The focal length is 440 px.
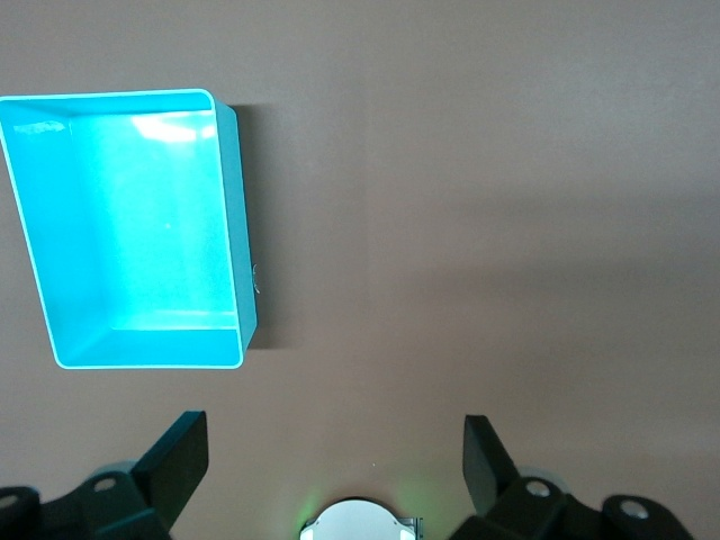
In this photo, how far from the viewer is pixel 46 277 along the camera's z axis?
537 millimetres

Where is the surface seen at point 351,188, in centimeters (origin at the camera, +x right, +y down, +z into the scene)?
(-1.6, -11.3, 57.0)

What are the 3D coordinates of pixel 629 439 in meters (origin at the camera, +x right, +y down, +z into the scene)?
(0.402, 0.249, 0.653)

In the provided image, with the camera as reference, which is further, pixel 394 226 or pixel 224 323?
pixel 224 323

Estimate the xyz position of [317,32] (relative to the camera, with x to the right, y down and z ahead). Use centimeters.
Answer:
(-5.5, -29.2, 52.1)

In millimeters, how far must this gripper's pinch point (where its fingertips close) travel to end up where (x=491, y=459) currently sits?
65

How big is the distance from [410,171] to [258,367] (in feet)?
1.165

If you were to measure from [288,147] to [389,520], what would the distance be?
58.9cm

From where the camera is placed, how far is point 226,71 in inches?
21.14

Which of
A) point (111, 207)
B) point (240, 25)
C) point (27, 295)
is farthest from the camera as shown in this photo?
point (27, 295)

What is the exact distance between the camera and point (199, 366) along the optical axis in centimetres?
53.6

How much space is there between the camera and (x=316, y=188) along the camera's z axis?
22.49 inches

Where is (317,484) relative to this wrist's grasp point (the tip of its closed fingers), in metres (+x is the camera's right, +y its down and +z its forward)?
(-0.063, 0.274, 0.531)

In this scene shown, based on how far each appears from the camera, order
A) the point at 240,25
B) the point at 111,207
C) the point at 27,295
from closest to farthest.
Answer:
the point at 240,25 < the point at 111,207 < the point at 27,295

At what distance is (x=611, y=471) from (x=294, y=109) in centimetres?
70.8

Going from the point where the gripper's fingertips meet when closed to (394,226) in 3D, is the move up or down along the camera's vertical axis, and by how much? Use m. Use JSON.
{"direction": "up", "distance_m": 0.126}

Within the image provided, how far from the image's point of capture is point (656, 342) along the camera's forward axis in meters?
0.610

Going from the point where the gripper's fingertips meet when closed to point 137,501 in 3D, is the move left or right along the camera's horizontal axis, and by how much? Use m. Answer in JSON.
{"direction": "left", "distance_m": 0.043}

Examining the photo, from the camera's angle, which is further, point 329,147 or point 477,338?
point 477,338

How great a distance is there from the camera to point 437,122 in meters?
0.543

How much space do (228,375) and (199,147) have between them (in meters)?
0.326

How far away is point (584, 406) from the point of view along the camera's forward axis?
641mm

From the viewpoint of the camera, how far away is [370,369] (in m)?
0.638

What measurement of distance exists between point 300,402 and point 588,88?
0.573 metres

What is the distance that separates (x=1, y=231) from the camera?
603mm

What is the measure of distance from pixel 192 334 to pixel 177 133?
0.903ft

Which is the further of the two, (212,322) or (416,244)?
(212,322)
